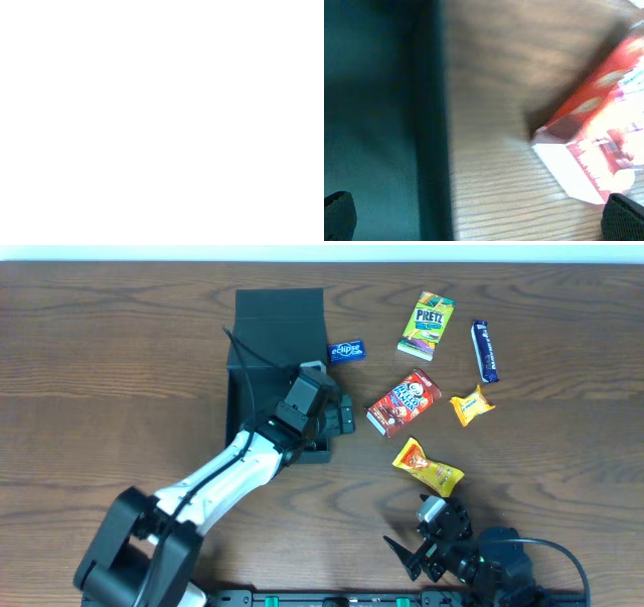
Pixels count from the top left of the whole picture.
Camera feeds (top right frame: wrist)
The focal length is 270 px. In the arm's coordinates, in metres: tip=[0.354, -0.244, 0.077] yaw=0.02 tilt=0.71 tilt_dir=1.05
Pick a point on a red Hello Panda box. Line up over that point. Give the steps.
Red Hello Panda box: at (616, 119)
Spot straight below the gripper: (451, 196)
Error right in the image ≈ 0.121 m
Error up in the image ≈ 0.040 m
Image right, in the arm's axes = (cos(yaw), sin(yaw)) = (cos(0.02), sin(0.02)) = (1.000, 0.020)
Image up, in the arm's axes = (-sin(yaw), cos(yaw)) = (-0.020, 1.000)
Move = error right * image right + error up * image up = 0.121 * (1.000, 0.020) + 0.040 * (-0.020, 1.000) = (0.120, 0.042) m
New position = tip + move = (0.354, -0.244) + (0.120, 0.042) = (0.474, -0.202) m
Length of the move = sqrt(0.120^2 + 0.042^2) = 0.127 m
Lined up before moving (within 0.02 m)? 0.127 >= 0.02, so no
